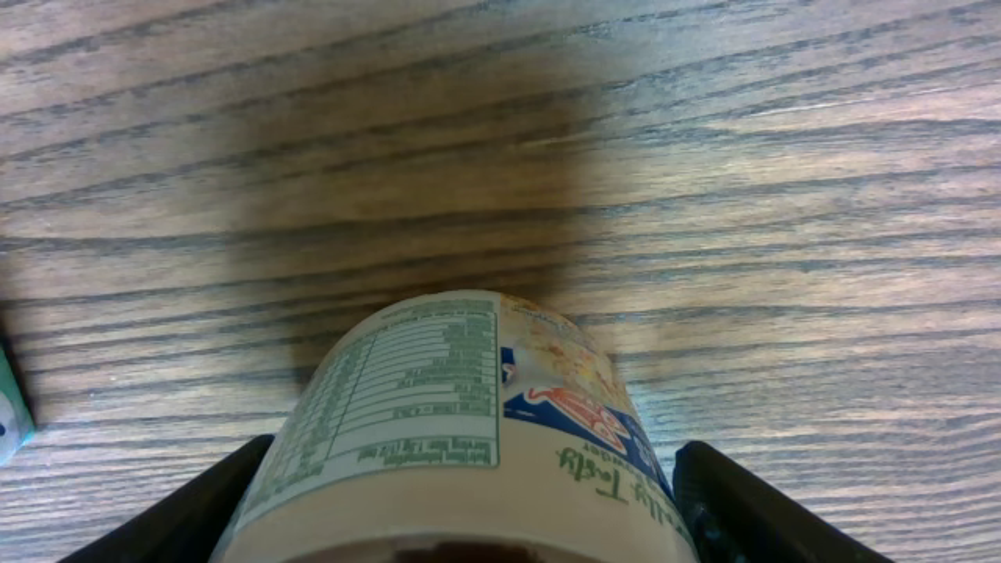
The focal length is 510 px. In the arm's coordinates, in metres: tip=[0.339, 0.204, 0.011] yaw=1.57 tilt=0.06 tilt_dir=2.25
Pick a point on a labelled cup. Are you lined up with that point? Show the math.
Labelled cup: pixel (455, 393)
Going straight down, the gripper lands at: (492, 410)
Offset right in the image ≈ -0.006 m
Offset up in the image ≈ 0.028 m
Image right, in the arm's axes = (cos(yaw), sin(yaw)) = (cos(1.57), sin(1.57)) = (0.001, 1.000)
Image up, in the arm's axes = (-sin(yaw), cos(yaw)) = (-1.000, 0.001)
Move = offset right × image right + offset up × image up = -0.006 × (0.001, 1.000) + 0.028 × (-1.000, 0.001) = (-0.028, -0.006) m
Target = tip + move = (0.339, 0.204) + (-0.028, -0.006) = (0.311, 0.198) m
Distance to move = √((-0.028)² + (-0.006)²) = 0.029 m
Lined up (within 0.02 m)? 0.029 ≥ 0.02, so no
